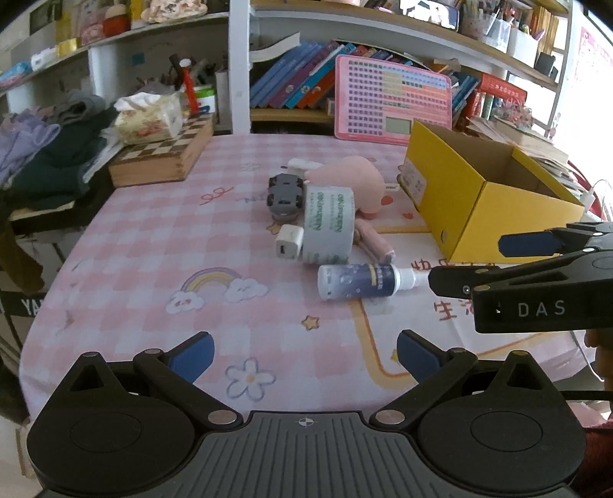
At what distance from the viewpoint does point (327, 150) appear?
557mm

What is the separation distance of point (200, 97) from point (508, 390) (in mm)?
761

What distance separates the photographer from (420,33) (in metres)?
0.538

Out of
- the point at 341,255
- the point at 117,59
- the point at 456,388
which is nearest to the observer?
the point at 456,388

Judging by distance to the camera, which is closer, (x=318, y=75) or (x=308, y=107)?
(x=318, y=75)

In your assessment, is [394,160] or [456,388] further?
[394,160]

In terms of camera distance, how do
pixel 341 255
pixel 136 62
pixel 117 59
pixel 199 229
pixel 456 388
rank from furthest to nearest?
pixel 136 62, pixel 117 59, pixel 199 229, pixel 341 255, pixel 456 388

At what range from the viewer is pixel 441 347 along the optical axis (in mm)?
243

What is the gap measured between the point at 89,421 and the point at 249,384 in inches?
6.87

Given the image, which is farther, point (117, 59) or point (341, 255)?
point (117, 59)

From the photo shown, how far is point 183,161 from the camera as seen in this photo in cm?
42.2

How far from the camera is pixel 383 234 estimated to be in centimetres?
36.1

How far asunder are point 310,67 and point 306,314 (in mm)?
622

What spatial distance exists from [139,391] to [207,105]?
2.340 feet

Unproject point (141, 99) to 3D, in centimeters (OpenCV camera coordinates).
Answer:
(-31.9, -31.6, 41.6)

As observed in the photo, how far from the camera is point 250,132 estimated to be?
24.57 inches

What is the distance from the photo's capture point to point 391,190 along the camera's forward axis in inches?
17.78

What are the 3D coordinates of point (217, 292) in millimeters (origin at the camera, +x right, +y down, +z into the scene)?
(-90, 29, 276)

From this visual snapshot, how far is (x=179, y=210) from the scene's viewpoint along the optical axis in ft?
1.229

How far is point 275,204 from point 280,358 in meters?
0.184

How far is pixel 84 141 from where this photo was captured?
394 mm

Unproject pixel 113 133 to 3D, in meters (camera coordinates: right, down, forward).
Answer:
(-0.406, -0.274, 0.451)

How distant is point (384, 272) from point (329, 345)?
0.086 metres
